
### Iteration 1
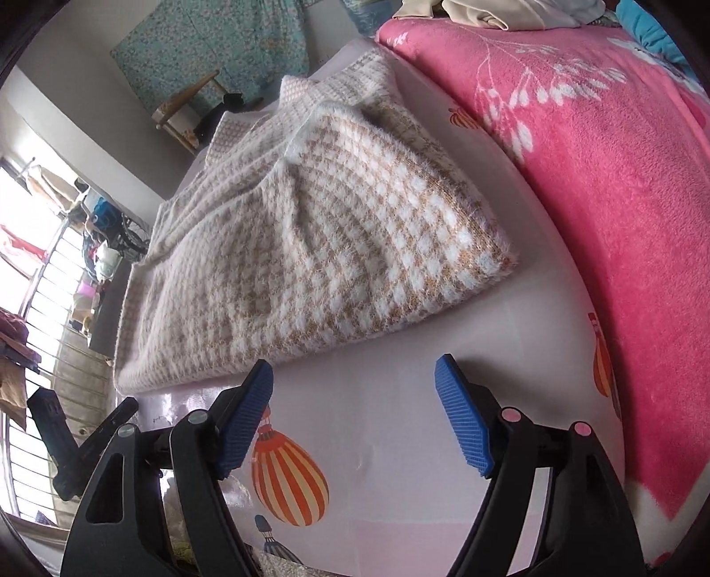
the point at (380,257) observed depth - 137 millimeters.
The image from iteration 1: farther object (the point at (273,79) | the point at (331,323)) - The point at (273,79).
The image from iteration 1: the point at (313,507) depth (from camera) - 122 millimeters.

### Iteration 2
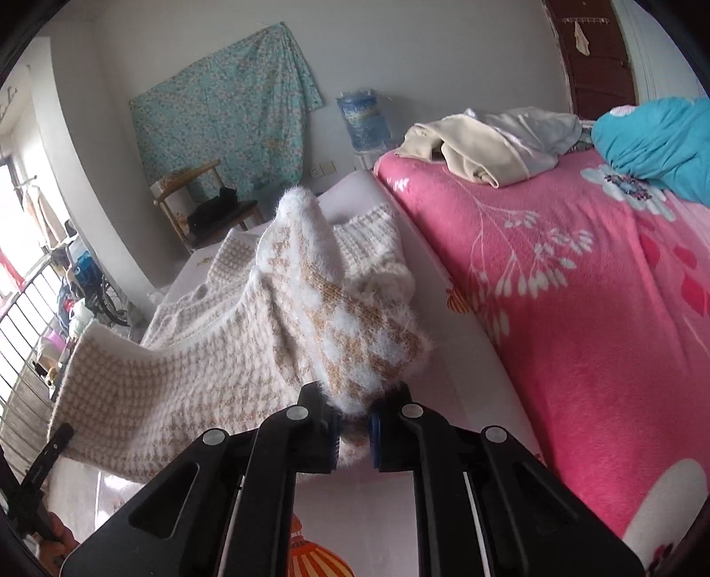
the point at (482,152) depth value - 402 millimeters.
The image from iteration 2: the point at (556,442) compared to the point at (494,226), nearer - The point at (556,442).
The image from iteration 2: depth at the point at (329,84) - 1378 millimeters.
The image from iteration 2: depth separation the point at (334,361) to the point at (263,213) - 1675 millimeters.
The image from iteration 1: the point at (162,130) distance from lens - 1280 millimeters.
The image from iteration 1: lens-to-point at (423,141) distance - 149 millimeters.
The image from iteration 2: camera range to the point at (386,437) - 74 millimeters.
